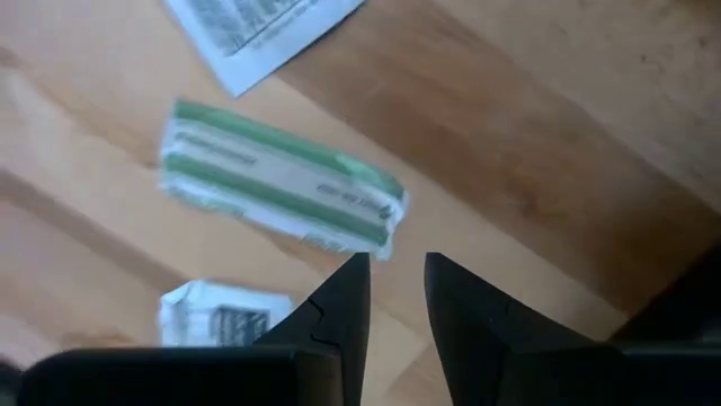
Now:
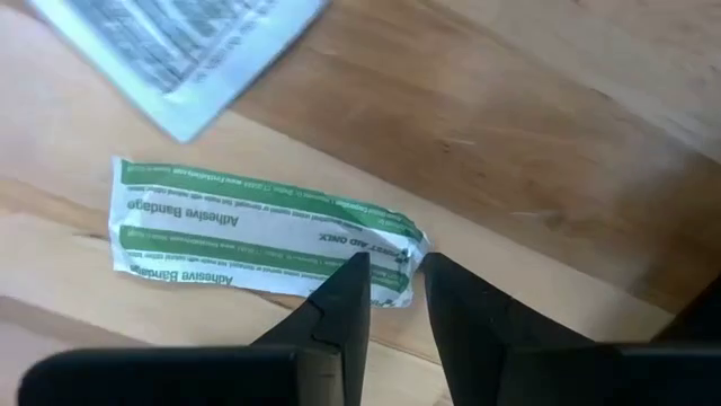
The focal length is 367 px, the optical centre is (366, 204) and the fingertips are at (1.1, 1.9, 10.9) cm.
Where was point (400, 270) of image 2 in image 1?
[382, 225]
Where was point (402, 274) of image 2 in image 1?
[384, 229]
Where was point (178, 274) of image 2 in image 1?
[203, 199]
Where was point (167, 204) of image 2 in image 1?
[209, 141]
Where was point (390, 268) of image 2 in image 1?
[373, 222]
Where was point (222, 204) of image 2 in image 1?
[247, 146]
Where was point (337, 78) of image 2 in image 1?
[364, 63]
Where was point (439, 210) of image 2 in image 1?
[423, 177]
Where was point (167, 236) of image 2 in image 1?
[202, 166]
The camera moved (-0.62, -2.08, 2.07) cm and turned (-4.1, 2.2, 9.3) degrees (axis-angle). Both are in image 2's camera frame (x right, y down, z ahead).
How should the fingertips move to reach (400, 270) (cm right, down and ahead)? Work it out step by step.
Match in image 1: (382, 225)
Lens distortion: small
Without the rotation = (382, 225) rotated by (4.1, -2.2, -9.3) degrees = (369, 197)
Shift in y = 197 - 270 = -73 px
Pixels from centre = 197 - 204 = -7 px
Depth = (focal length · move down - pixels from centre · move ahead) / shift = (367 · (-2.08) - (-7) · 2.07) / (-73) = (-763.36 - (-14.49)) / (-73) = -748.87 / (-73) = 10.3 cm
Right of the camera = (x - centre x) · depth / focal length = (400 - 366) · 10.3 / 367 = 1.0 cm
Down from the camera = (y - centre y) · depth / focal length = (270 - 204) · 10.3 / 367 = 1.9 cm
From the fingertips = (right, down, depth) - fingertips = (1.0, 1.9, 10.3) - (1.1, 1.9, 10.9) = (-0.1, 0.0, -0.6) cm
Would the fingertips close on that exact spot? yes
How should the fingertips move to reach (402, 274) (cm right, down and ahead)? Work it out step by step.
Match in image 1: (384, 229)
Lens distortion: small
Without the rotation = (384, 229) rotated by (4.1, -2.2, -9.3) degrees = (372, 201)
Shift in y = 201 - 274 = -73 px
Pixels from centre = 201 - 204 = -3 px
Depth = (focal length · move down - pixels from centre · move ahead) / shift = (367 · (-2.08) - (-3) · 2.07) / (-73) = (-763.36 - (-6.21)) / (-73) = -757.15 / (-73) = 10.4 cm
Right of the camera = (x - centre x) · depth / focal length = (402 - 366) · 10.4 / 367 = 1.0 cm
Down from the camera = (y - centre y) · depth / focal length = (274 - 204) · 10.4 / 367 = 2.0 cm
From the fingertips = (right, down, depth) - fingertips = (1.0, 2.0, 10.4) - (1.1, 1.9, 10.9) = (-0.1, 0.1, -0.5) cm
Would the fingertips close on that exact spot? yes
